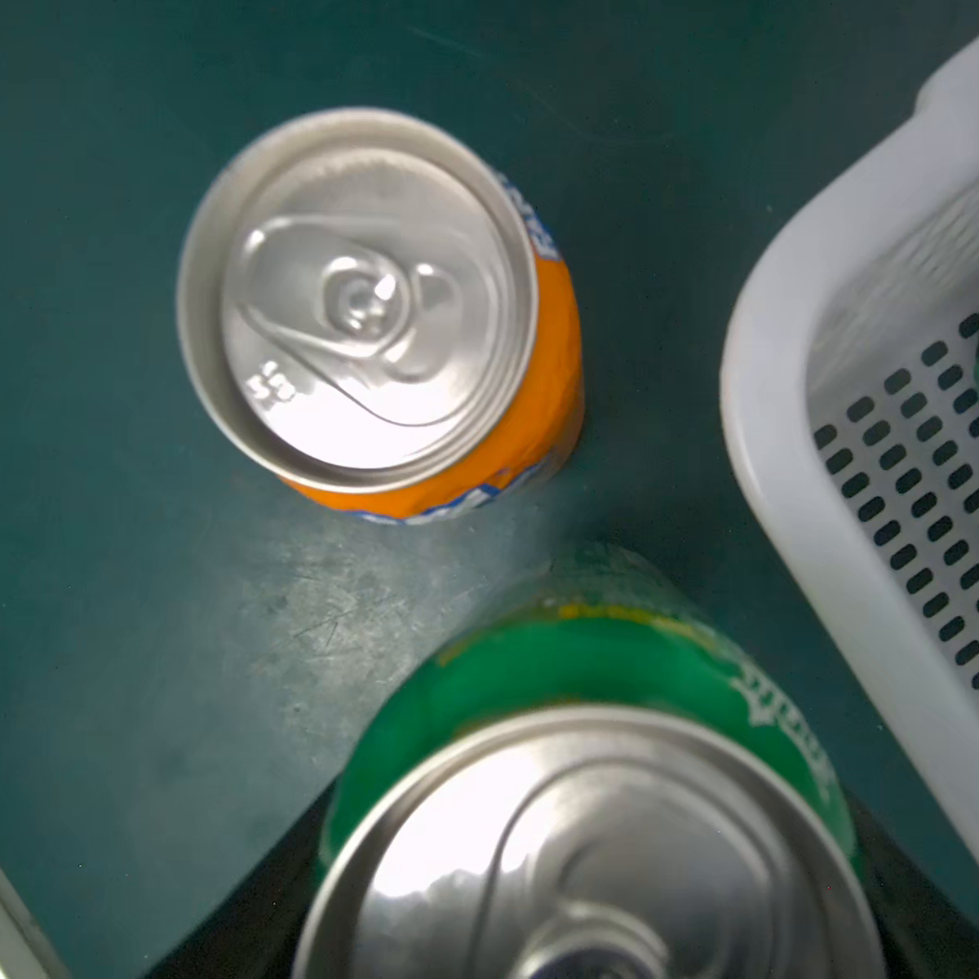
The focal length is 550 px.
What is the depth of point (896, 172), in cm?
9.5
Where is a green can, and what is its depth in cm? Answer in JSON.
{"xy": [586, 813], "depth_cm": 5.7}
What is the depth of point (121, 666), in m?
0.20
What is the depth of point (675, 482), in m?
0.20
